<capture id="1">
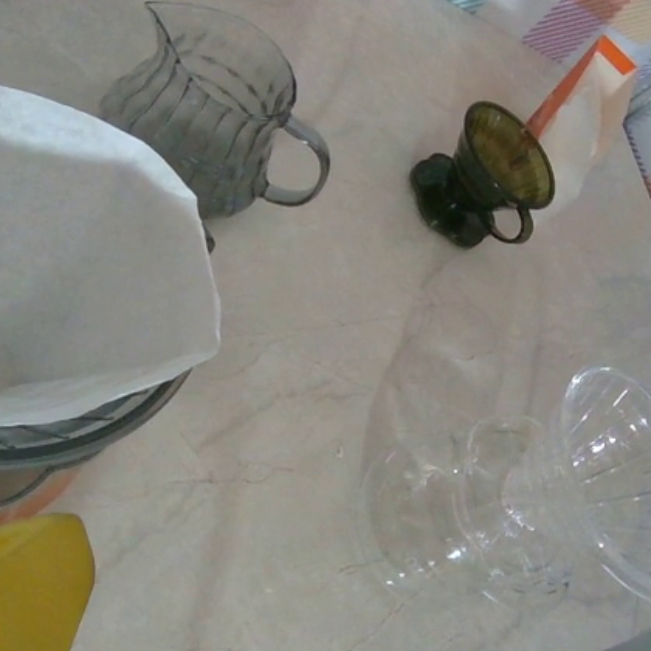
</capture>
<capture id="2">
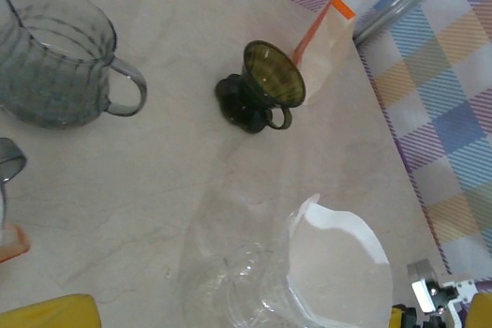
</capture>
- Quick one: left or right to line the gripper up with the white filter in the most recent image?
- Right.
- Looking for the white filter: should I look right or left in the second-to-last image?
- Left.
